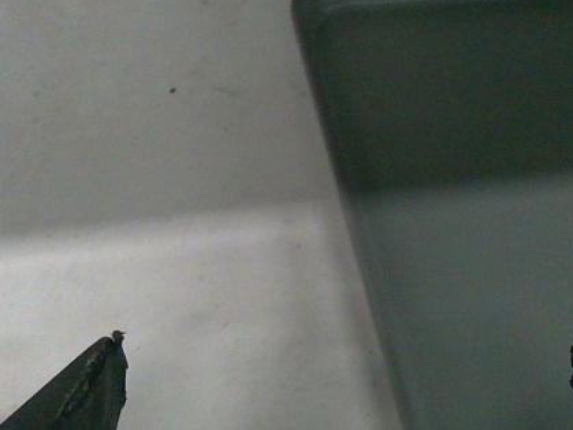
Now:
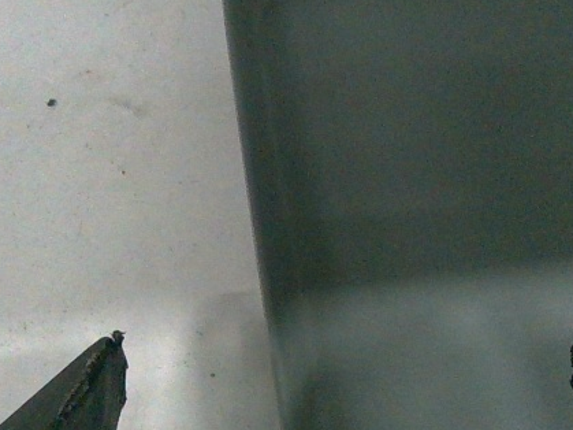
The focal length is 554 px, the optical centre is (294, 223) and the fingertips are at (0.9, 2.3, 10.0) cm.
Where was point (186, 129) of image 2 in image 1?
[268, 104]
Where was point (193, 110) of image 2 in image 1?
[272, 93]
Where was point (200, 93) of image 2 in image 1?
[276, 83]
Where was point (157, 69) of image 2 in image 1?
[244, 69]
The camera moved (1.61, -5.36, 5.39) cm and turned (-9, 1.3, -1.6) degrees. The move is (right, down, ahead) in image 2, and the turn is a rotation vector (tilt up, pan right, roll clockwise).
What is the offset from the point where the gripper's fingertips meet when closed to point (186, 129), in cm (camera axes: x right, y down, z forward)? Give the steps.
In image 1: (268, 104)
Lens distortion: small
Corrected for the turn = (268, 104) rotated by (9, -1.3, 1.6) degrees = (259, 8)
Parallax in y = 8 - 129 = -121 px
Pixels from centre = 8 - 223 = -215 px
Depth = (focal length · move down - pixels from centre · move ahead) / parallax = (554 · (-5.36) - (-215) · 5.39) / (-121) = (-2969.44 - (-1158.85)) / (-121) = -1810.59 / (-121) = 15.0 cm
Right of the camera = (x - centre x) · depth / focal length = (186 - 294) · 15.0 / 554 = -2.9 cm
Down from the camera = (y - centre y) · depth / focal length = (129 - 223) · 15.0 / 554 = -2.5 cm
Offset = (right, down, depth) - fingertips = (-2.9, -2.5, 15.0) - (0.9, 2.3, 10.0) = (-3.8, -4.8, 5.0) cm
Would the fingertips close on that exact spot? no
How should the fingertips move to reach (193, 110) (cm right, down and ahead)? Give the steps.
In image 1: (272, 93)
Lens distortion: small
Corrected for the turn = (272, 93) rotated by (9, -1.3, 1.6) degrees = (263, -4)
Parallax in y = -4 - 110 = -114 px
Pixels from centre = -4 - 223 = -227 px
Depth = (focal length · move down - pixels from centre · move ahead) / parallax = (554 · (-5.36) - (-227) · 5.39) / (-114) = (-2969.44 - (-1223.53)) / (-114) = -1745.91 / (-114) = 15.3 cm
Right of the camera = (x - centre x) · depth / focal length = (193 - 294) · 15.3 / 554 = -2.8 cm
Down from the camera = (y - centre y) · depth / focal length = (110 - 223) · 15.3 / 554 = -3.1 cm
Offset = (right, down, depth) - fingertips = (-2.8, -3.1, 15.3) - (0.9, 2.3, 10.0) = (-3.7, -5.4, 5.3) cm
Would the fingertips close on that exact spot? no
